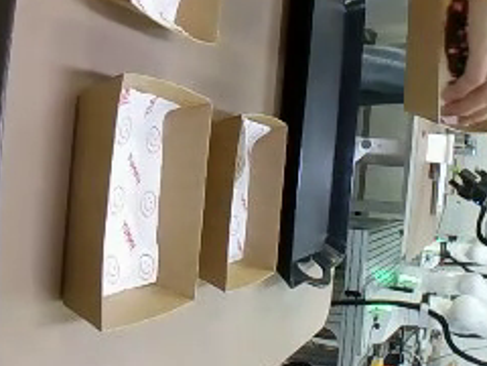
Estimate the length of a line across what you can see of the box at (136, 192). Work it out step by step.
True size ≈ 15.5 cm
Opposite edges: (125, 324), (146, 79)
Apparent size = √((146 - 125)² + (324 - 79)²) = 246 px
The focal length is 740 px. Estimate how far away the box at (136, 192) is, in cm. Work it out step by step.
Distance = focal length · true size / apparent size = 740 · 15.5 / 246 = 46.6 cm
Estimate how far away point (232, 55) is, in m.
0.618
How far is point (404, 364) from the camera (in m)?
3.234
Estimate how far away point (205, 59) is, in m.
0.563
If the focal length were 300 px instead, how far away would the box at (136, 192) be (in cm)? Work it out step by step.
Distance = focal length · true size / apparent size = 300 · 15.5 / 246 = 18.9 cm
